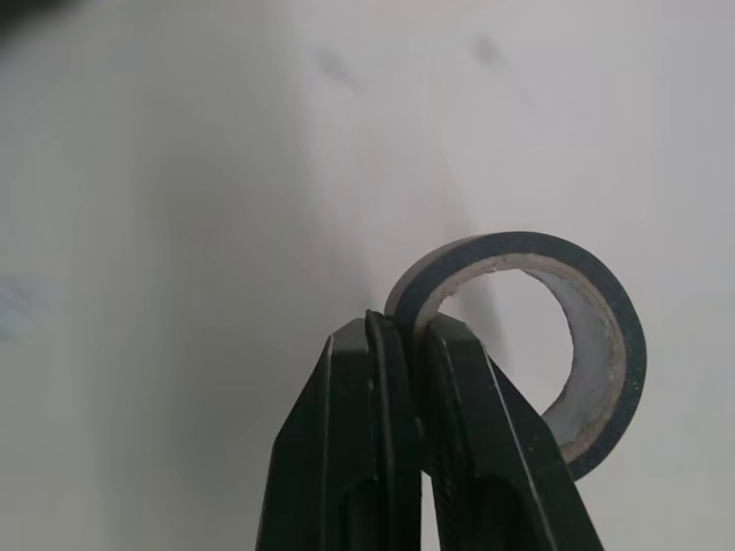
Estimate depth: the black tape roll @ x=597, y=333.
The black tape roll @ x=597, y=333 sits about 9.2 cm away.
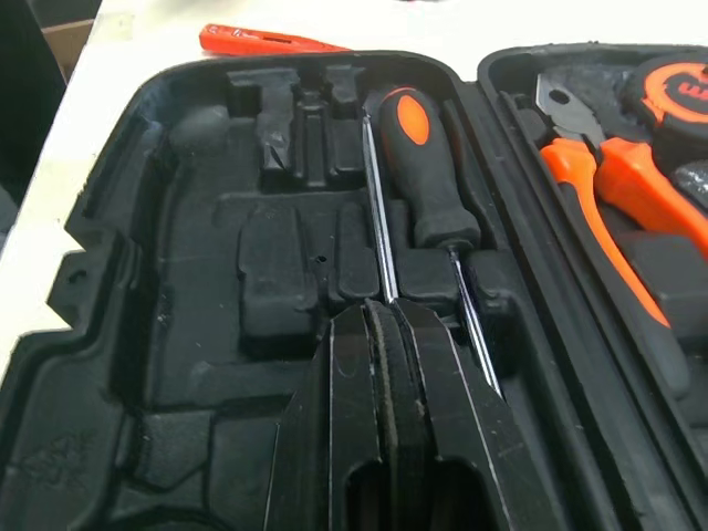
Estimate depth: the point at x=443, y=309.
The point at x=443, y=309 sits about 13.2 cm away.
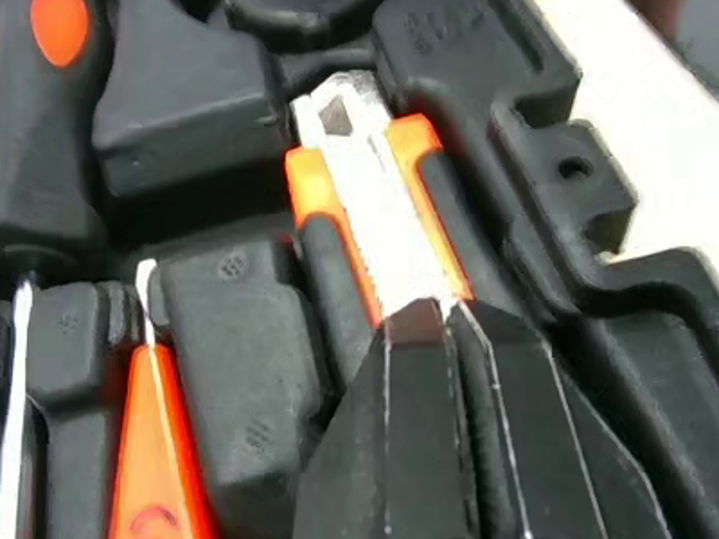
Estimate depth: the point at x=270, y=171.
The point at x=270, y=171 sits about 13.9 cm away.
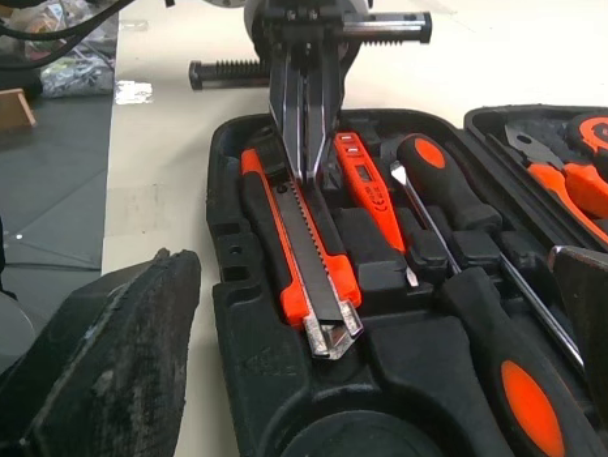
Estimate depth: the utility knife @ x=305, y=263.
The utility knife @ x=305, y=263 sits about 19.9 cm away.
